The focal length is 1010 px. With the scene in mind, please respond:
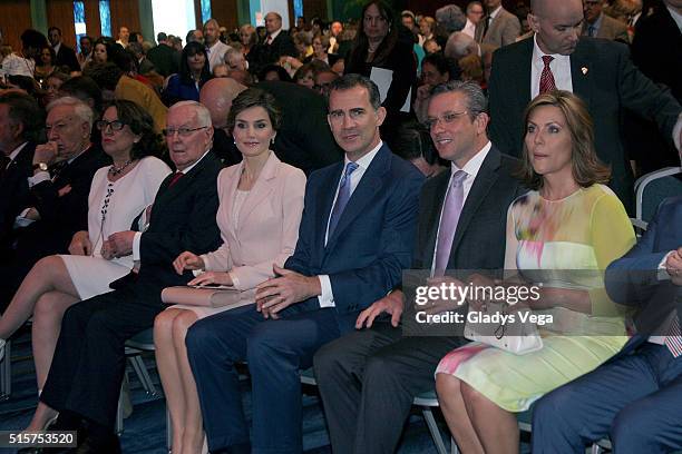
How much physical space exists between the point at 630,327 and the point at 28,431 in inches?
102

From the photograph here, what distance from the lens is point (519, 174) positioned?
11.1ft

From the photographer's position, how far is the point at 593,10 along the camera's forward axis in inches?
281

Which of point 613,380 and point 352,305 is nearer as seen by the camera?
point 613,380

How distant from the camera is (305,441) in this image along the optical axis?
4273mm

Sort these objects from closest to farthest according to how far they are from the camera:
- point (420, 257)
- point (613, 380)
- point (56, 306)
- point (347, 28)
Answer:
point (613, 380), point (420, 257), point (56, 306), point (347, 28)

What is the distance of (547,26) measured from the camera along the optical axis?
13.3ft

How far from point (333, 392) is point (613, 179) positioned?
1.54 metres

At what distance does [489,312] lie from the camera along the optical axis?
3.09 meters

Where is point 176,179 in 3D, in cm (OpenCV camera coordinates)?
(-73, -21, 450)

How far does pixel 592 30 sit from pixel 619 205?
176 inches

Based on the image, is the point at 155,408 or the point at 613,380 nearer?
the point at 613,380

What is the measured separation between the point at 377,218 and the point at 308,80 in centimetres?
397

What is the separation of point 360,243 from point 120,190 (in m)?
1.56

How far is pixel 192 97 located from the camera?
973 cm

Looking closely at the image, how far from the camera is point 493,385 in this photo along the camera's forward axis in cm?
290

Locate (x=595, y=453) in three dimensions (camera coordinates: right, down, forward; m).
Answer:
(0.78, 0.69, 3.08)

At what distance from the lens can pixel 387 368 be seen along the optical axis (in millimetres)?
3174

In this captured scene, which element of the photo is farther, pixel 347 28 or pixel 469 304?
pixel 347 28

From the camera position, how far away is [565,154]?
127 inches

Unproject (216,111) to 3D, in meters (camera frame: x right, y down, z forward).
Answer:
(-0.67, -0.62, 5.46)

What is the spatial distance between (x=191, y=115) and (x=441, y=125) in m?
1.38

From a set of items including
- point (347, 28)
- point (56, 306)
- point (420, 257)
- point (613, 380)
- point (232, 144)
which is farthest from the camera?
point (347, 28)
